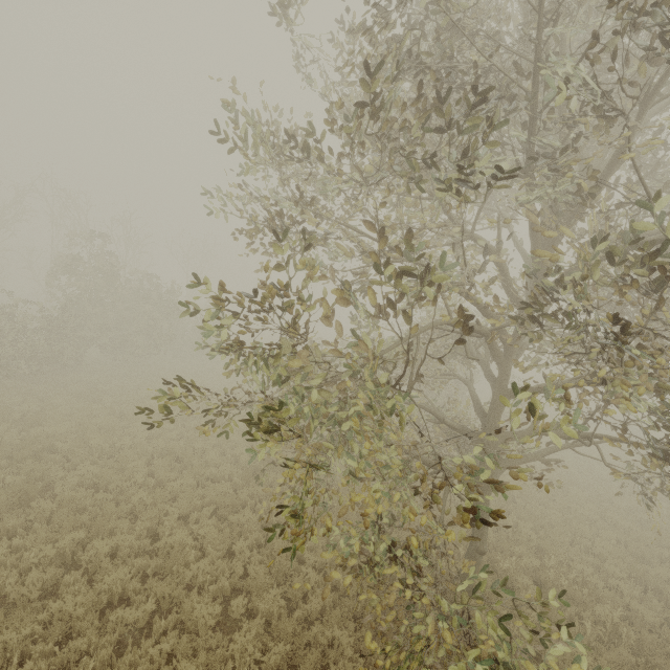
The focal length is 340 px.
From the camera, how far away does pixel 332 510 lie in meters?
11.1

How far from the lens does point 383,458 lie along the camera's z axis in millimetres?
5023

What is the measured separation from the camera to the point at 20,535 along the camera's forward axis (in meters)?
7.86

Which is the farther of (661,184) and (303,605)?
(661,184)

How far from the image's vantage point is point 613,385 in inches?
128

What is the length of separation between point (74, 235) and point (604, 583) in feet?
88.7

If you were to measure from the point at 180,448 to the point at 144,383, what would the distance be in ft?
24.2

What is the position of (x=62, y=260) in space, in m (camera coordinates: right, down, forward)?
(-15.53, -4.26, 19.08)

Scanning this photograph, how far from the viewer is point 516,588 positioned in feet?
29.2

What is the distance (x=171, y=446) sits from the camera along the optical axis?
12.2 m

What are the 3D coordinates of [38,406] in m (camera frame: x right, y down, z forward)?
(-12.58, 3.04, 14.20)

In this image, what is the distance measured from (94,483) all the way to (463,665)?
431 inches

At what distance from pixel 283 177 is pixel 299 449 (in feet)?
17.8

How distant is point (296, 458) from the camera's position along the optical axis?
3.86 metres

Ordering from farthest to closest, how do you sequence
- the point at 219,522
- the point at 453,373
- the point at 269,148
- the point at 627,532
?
the point at 627,532
the point at 453,373
the point at 219,522
the point at 269,148

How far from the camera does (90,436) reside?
11.8 meters

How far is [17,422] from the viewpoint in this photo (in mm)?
12539

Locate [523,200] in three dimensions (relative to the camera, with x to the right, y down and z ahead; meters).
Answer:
(2.95, -2.10, 5.22)

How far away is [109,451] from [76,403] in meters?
4.69

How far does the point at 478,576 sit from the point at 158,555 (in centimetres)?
744

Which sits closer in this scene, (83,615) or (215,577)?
(83,615)

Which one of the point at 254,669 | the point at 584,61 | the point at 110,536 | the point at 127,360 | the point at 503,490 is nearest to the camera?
the point at 503,490

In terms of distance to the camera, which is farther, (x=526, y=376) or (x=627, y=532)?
(x=526, y=376)
